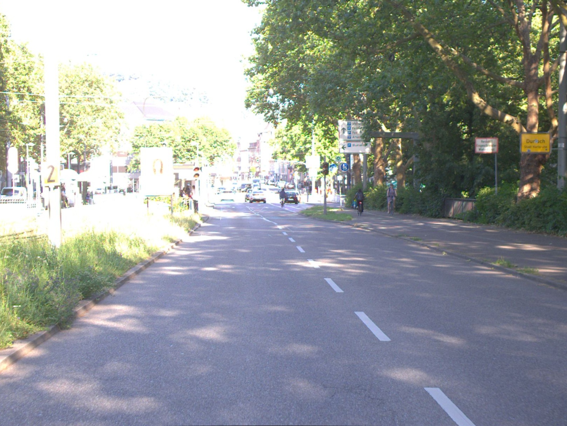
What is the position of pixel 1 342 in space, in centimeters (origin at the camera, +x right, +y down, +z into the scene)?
(-248, 113, 1064)

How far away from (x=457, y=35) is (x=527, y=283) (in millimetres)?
24701

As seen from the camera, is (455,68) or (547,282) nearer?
(547,282)

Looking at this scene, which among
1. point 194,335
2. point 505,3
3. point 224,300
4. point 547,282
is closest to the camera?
point 194,335

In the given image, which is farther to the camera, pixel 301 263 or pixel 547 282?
pixel 301 263

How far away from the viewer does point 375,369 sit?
10.6 m

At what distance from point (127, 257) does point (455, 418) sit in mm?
13255

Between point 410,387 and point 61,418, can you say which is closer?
point 61,418

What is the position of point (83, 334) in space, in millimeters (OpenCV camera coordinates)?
(-2108, 1275, 12762)

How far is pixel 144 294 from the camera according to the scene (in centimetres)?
1775

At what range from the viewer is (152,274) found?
21.7 m

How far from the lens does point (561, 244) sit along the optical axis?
31368 millimetres

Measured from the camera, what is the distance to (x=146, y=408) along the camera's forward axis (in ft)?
27.7

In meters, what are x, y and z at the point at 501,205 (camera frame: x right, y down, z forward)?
(8.62, -0.29, 48.29)

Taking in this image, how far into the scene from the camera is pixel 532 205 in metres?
41.9

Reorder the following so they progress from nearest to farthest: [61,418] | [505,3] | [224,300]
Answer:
[61,418]
[224,300]
[505,3]

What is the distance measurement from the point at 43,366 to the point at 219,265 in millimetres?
13985

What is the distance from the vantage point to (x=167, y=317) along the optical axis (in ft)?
47.6

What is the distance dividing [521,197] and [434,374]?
35521 mm

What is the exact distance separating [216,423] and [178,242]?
24.3 metres

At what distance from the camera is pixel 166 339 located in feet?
40.2

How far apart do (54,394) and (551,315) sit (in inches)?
326

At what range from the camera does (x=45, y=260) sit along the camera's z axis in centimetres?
1535
